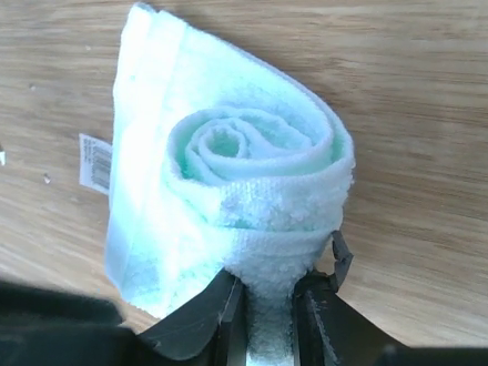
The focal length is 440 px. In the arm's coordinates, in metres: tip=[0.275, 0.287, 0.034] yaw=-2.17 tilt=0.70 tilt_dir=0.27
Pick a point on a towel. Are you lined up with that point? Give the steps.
Towel: at (234, 161)
Where the gripper would land if lowered vertically: (304, 242)
Offset right in the image ~ 0.000 m
Offset up in the image ~ 0.043 m
Image right, in the arm's axes = (cos(yaw), sin(yaw)) = (cos(-2.17), sin(-2.17)) = (-0.564, -0.826)
Image up, in the arm's axes = (-sin(yaw), cos(yaw)) = (0.826, -0.564)
Move = offset right * image right + offset up * image up = 0.000 * (-0.564, -0.826) + 0.043 * (0.826, -0.564) = (0.036, -0.024) m
Goal = tip + move = (0.275, 0.287) + (0.036, -0.024) = (0.311, 0.263) m
Distance to move = sqrt(0.036**2 + (-0.024)**2) = 0.043 m
Lined up (within 0.02 m)? 0.043 >= 0.02, so no
